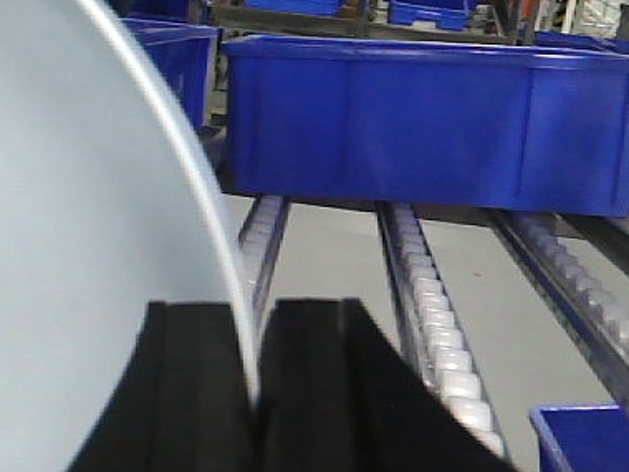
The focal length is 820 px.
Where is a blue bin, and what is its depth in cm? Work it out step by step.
Position in the image: (522, 128)
Opposite edges: (437, 203), (447, 47)
Apparent size = √((447 - 437)² + (203 - 47)²) = 156 px
True size ≈ 17.3 cm
Depth = focal length · true size / apparent size = 820 · 17.3 / 156 = 90.9 cm
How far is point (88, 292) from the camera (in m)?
0.15
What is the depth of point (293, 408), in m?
0.09
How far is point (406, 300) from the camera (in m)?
0.66
